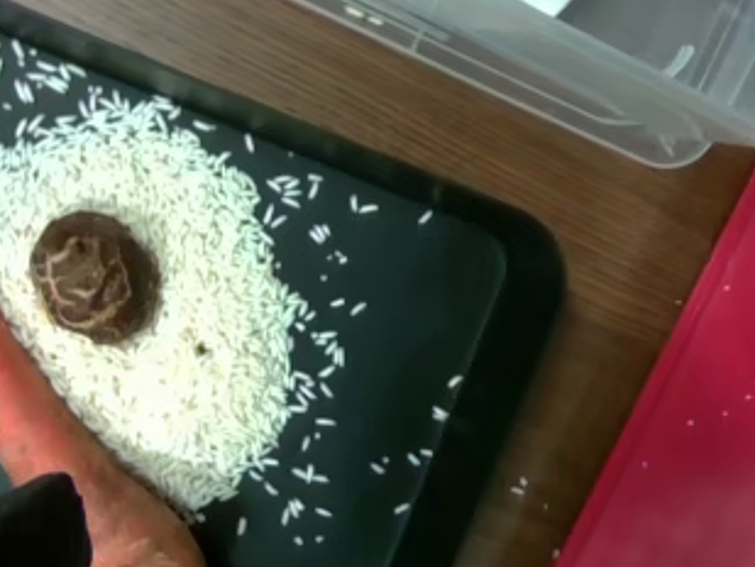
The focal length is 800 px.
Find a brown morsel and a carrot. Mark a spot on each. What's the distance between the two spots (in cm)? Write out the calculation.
Brown morsel: at (94, 267), depth ≈ 24.4 cm
Carrot: at (147, 563), depth ≈ 25.0 cm
Offset in the image plane ≈ 9.5 cm
Depth offset = 25.0 − 24.4 = 0.6 cm
Distance = √(offset in the image plane² + depth offset²) = √(9.5² + 0.6²) = 9.5 cm
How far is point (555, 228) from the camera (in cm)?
30.5
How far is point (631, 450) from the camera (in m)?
0.317
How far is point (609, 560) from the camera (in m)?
0.319
